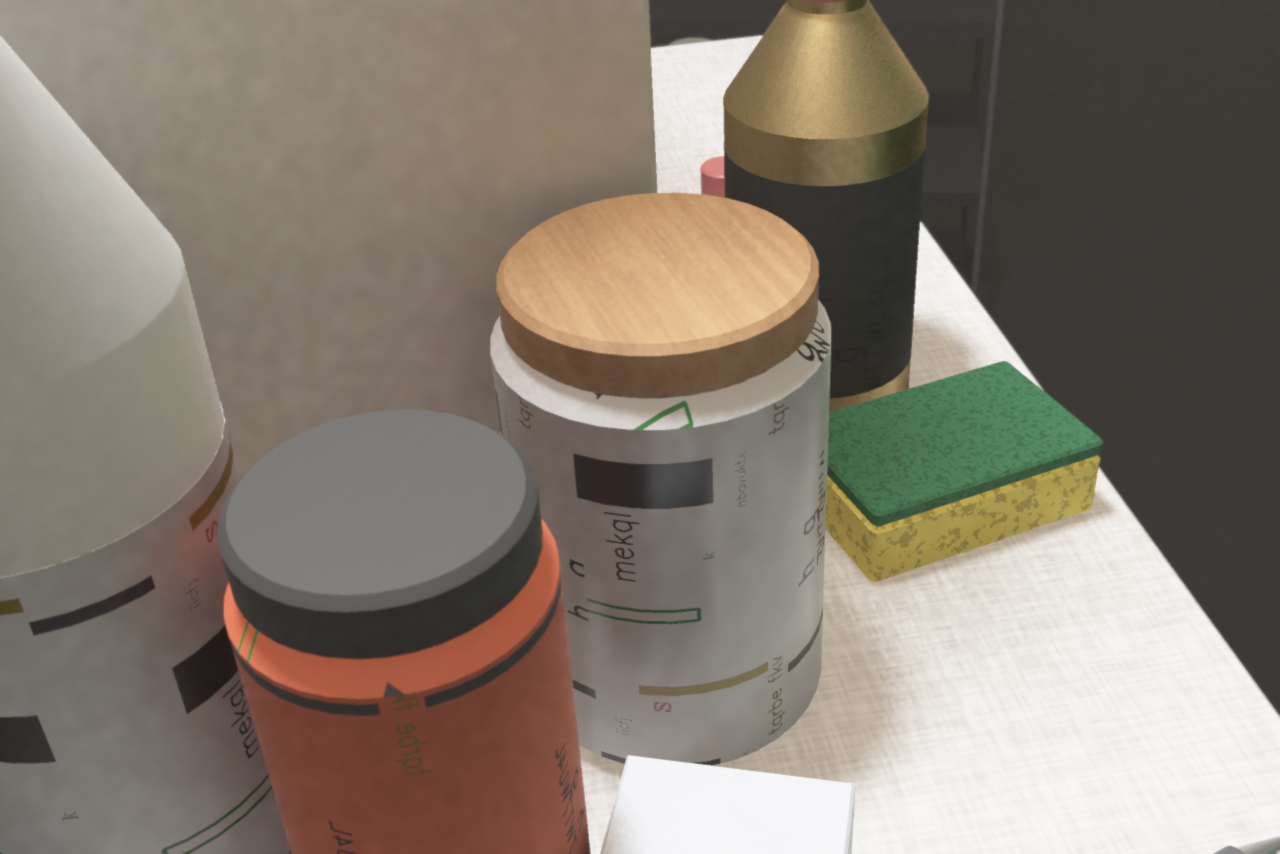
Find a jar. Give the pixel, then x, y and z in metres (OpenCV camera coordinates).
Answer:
(405, 640), at (-0.040, 0.037, 0.252)

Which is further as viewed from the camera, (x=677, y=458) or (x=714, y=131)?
(x=714, y=131)

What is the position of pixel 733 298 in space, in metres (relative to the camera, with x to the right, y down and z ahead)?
(0.022, -0.030, 0.345)

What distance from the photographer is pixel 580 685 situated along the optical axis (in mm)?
397

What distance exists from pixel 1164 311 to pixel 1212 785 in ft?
5.748

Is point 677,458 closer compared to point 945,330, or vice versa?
point 677,458

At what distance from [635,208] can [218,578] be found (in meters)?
0.151

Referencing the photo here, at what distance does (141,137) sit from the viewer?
340 mm

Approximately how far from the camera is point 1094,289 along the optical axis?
209.2cm

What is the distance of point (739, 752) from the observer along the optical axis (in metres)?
0.405

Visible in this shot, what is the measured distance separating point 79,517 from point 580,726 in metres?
0.181

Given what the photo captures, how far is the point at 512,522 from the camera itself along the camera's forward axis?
261mm

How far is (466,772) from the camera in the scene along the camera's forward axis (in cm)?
27.1

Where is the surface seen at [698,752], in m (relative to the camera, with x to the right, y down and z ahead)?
(0.016, 0.089, 0.401)

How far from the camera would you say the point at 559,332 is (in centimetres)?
33.7

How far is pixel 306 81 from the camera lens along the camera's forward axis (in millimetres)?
349

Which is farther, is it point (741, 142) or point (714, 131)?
point (714, 131)

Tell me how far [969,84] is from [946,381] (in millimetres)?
2337
